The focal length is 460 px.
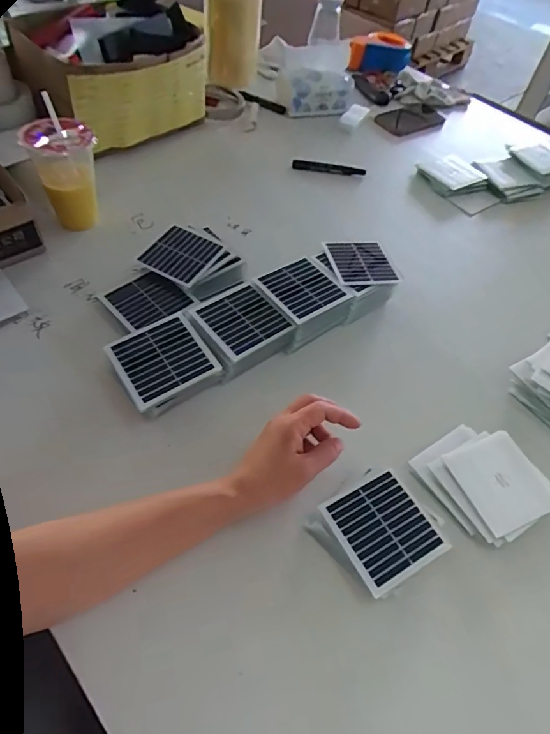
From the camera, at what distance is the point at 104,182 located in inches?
30.75

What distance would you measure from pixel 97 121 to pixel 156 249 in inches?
11.73

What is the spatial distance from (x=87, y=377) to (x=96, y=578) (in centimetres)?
24.3

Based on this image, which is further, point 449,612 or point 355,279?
point 355,279

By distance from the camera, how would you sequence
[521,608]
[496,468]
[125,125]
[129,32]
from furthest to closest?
[125,125] → [129,32] → [496,468] → [521,608]

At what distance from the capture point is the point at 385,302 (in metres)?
0.621

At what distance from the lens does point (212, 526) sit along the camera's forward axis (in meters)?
0.394

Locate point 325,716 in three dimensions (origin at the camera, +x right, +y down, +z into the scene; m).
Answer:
(0.047, 0.326, 0.427)

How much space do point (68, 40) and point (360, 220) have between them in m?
0.557

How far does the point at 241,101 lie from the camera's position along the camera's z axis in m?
0.902

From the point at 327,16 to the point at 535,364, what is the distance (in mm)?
828

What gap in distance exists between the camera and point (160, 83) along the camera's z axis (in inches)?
29.92

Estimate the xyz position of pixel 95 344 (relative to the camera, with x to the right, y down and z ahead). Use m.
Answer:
(-0.213, -0.027, 0.542)

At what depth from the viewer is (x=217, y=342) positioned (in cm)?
49.7

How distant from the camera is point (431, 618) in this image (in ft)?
1.385

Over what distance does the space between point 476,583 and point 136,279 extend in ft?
1.635

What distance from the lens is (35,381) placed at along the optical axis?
1.724 feet

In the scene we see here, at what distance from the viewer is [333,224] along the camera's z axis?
83.9 cm

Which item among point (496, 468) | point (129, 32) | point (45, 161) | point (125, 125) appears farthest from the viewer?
point (125, 125)

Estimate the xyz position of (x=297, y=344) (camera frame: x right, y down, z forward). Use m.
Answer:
(0.027, -0.027, 0.552)

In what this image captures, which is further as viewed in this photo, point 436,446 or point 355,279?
point 355,279

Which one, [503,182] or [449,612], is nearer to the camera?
[449,612]

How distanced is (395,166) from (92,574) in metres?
0.801
